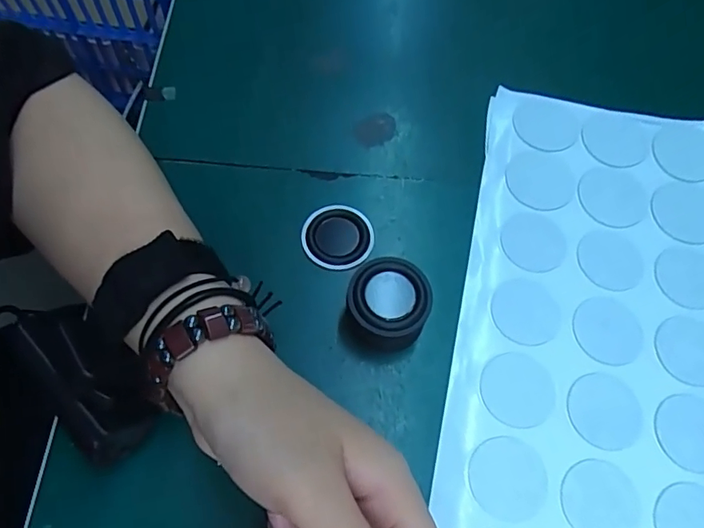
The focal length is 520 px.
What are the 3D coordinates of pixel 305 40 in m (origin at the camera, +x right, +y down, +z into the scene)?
(-0.065, -0.307, 0.718)

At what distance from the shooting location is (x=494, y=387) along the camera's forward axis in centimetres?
25.2

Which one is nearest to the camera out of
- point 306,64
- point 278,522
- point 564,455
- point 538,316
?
point 278,522

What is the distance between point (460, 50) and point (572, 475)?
0.700 m

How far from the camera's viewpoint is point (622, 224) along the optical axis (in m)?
0.294

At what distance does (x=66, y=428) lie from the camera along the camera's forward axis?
0.741 feet

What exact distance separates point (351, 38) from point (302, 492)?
0.715 metres

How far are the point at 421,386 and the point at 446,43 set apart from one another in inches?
26.21

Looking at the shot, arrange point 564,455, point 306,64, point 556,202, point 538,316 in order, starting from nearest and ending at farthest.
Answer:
point 564,455
point 538,316
point 556,202
point 306,64

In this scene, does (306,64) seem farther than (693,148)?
Yes

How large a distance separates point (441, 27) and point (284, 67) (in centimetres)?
23.4

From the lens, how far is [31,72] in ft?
0.789

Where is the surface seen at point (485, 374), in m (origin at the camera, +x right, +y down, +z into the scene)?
(0.065, 0.054, 0.254)

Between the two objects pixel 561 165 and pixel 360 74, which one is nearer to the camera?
pixel 561 165

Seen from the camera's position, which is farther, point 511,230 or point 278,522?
point 511,230

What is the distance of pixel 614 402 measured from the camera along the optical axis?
0.825 ft

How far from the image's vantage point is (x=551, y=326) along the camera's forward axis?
0.868 feet

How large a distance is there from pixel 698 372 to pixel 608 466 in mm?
68

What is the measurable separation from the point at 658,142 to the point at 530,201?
0.294 feet

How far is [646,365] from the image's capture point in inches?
10.20

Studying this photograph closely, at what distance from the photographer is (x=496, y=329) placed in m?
0.264

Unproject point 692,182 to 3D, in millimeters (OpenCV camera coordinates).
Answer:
(194, -46, 304)

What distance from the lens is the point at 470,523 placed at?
228mm
